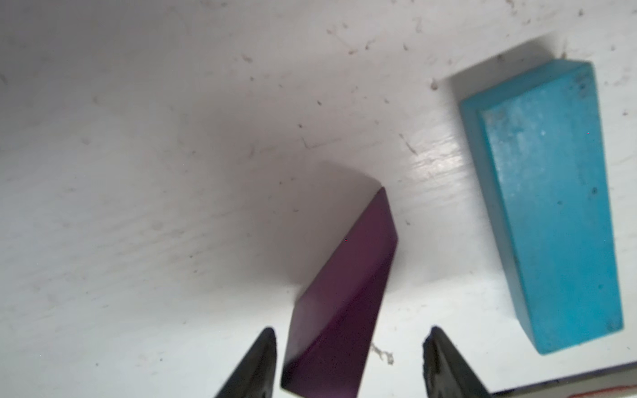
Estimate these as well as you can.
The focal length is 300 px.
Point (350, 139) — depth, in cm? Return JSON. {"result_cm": 9.2}
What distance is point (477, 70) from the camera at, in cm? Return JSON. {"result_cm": 8.0}
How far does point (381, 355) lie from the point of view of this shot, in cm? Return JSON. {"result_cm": 13.1}
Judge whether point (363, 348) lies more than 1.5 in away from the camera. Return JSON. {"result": true}
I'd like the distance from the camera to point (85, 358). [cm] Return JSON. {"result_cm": 14.1}
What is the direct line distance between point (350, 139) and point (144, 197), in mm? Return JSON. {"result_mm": 70}
